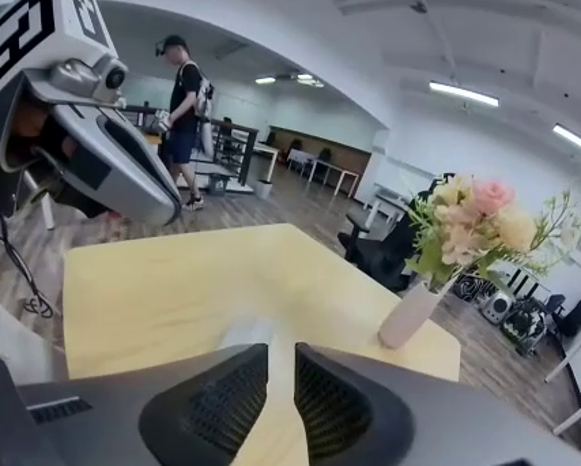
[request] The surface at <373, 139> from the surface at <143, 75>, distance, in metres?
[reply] approximately 5.99 metres
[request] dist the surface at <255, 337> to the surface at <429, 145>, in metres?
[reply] approximately 5.67 metres
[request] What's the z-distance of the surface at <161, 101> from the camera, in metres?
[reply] approximately 4.21 metres
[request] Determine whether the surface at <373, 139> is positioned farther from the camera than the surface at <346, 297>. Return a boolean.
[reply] true
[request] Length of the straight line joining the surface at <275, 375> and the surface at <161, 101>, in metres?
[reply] approximately 6.20 metres
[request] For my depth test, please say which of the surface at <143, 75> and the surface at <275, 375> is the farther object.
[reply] the surface at <143, 75>
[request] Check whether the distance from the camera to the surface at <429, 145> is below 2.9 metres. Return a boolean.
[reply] false
